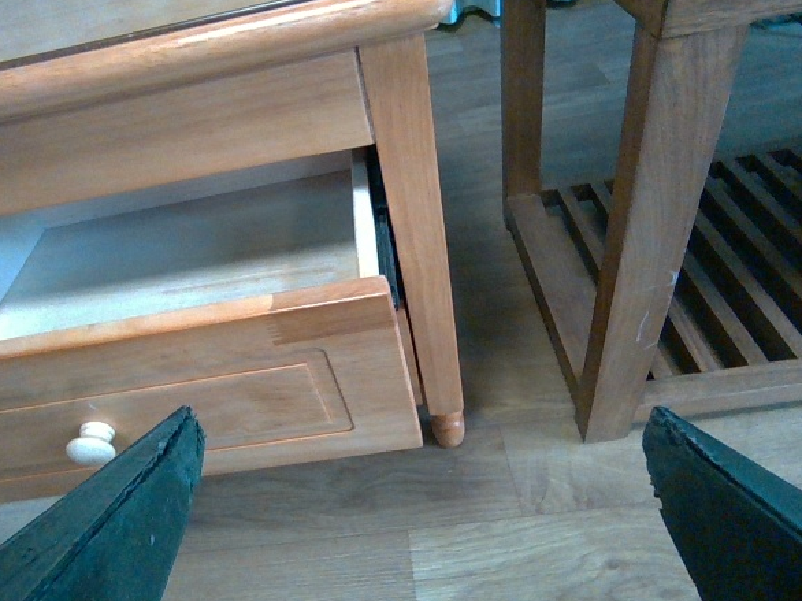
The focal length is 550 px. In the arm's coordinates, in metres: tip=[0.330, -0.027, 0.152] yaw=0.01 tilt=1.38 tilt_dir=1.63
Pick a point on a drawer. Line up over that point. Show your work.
Drawer: at (237, 304)
Going straight down, the gripper lands: below the image
Error right in the image ≈ -0.090 m
Error up in the image ≈ 0.136 m
Image right, in the arm's axes = (cos(yaw), sin(yaw)) = (cos(0.01), sin(0.01)) = (1.000, 0.010)
Image up, in the arm's axes = (-sin(yaw), cos(yaw)) = (-0.010, 1.000)
Move = error right * image right + error up * image up = -0.090 * (1.000, 0.010) + 0.136 * (-0.010, 1.000) = (-0.091, 0.135) m
New position = tip + move = (0.330, -0.027) + (-0.091, 0.135) = (0.239, 0.108) m
Distance to move = sqrt((-0.091)^2 + 0.135^2) = 0.163 m
Lined up already (within 0.02 m)? 0.163 >= 0.02, so no
